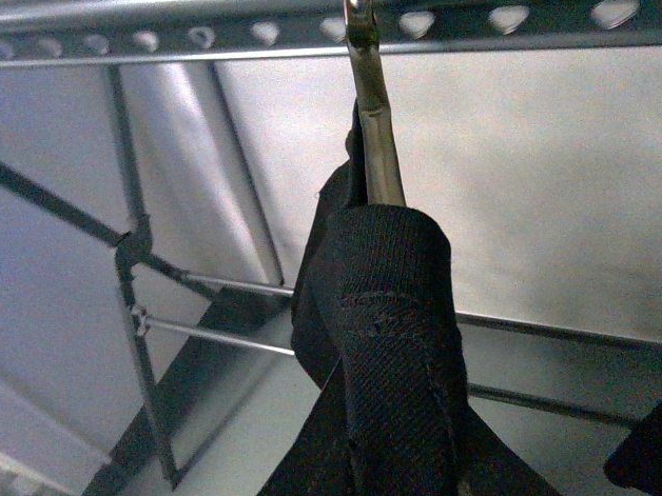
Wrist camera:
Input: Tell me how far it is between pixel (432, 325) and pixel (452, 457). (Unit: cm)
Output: 1.9 cm
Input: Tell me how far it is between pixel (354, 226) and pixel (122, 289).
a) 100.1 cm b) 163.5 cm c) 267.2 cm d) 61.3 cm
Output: a)
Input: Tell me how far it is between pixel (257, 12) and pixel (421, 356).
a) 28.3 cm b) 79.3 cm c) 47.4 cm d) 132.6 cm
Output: a)
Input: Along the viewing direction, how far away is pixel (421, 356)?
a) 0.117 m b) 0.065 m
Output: b)
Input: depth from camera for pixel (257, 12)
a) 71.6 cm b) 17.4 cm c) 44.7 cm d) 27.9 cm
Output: d)
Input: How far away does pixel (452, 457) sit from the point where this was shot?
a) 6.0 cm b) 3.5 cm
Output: a)
